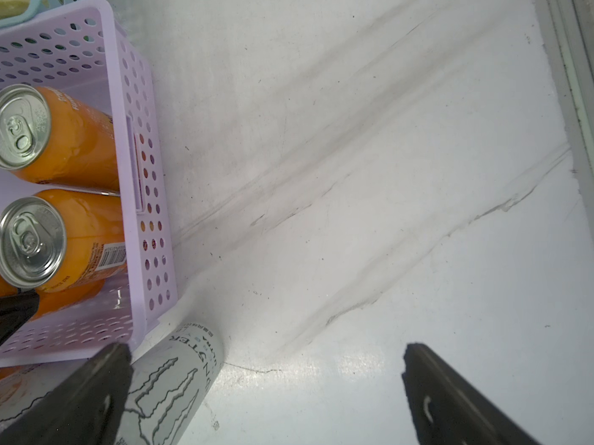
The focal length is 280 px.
sideways offset the orange can at (47, 137) vs gripper
Answer: The side offset from the fingertips to the orange can at (47, 137) works out to 5.7 in to the left.
Along the gripper's pointing direction, how far is the fingertip plane from the orange can at (47, 137)?
Answer: In the gripper's forward direction, the gap from the tips to the orange can at (47, 137) measures 4.6 in.
How far must you still advance to be level with the lilac basket at (70, 51)?
Answer: The approach-axis offset between the TCP and the lilac basket at (70, 51) is 9.1 in.
How far do you have to raise or lower the gripper, in its own frame, to point straight at the orange can at (47, 137)?
Answer: To line the gripper up with the orange can at (47, 137) in its own frame, it must move 1.5 in up.
Compared with the jaws, is the lilac basket at (70, 51) on the left or the right?
Answer: The lilac basket at (70, 51) is positioned to the gripper's left.
How much up-down offset separates the lilac basket at (70, 51) from the TCP's approach line in the tool frame?
Answer: The vertical component of the lilac basket at (70, 51)'s offset from the gripper axis, in the wrist image, is 3.3 in up.
